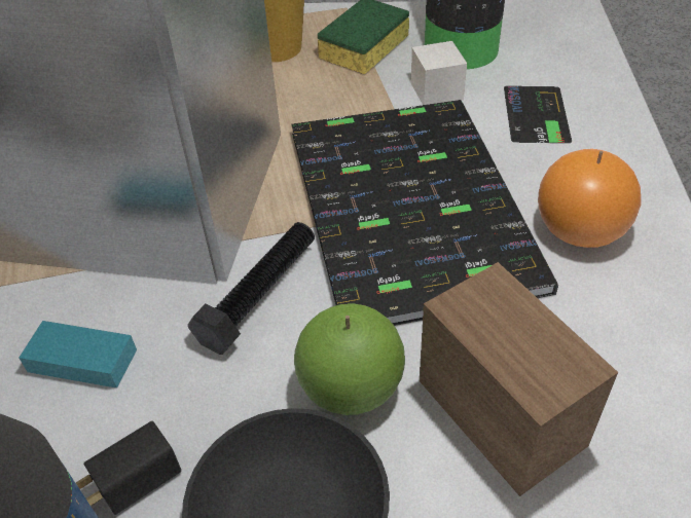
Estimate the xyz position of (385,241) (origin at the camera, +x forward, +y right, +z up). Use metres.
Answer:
(0.566, 0.030, 0.014)

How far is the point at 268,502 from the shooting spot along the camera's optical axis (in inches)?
17.28

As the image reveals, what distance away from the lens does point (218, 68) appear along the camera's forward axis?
49.6cm

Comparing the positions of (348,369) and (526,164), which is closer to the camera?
(348,369)

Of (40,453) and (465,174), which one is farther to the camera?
(465,174)

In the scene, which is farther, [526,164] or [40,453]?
[526,164]

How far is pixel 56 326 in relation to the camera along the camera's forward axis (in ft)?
1.700

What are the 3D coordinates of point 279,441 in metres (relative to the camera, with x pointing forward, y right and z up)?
(0.457, -0.040, -0.110)

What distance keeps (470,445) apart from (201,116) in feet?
0.865

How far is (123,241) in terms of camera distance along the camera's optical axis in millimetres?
542

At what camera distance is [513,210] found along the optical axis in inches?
22.99

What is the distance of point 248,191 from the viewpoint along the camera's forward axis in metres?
0.593

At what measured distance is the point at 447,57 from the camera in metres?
0.685

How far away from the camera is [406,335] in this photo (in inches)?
20.52

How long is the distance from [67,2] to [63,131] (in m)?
0.093

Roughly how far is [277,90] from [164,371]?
12.73 inches

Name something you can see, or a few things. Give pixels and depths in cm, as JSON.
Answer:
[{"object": "bolt", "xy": [248, 292], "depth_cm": 52.3}, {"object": "cube", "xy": [438, 73], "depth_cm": 67.7}, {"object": "block", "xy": [512, 375], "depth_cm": 40.0}, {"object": "card", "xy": [537, 114], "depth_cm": 68.6}]

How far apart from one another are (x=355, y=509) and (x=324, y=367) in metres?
0.082
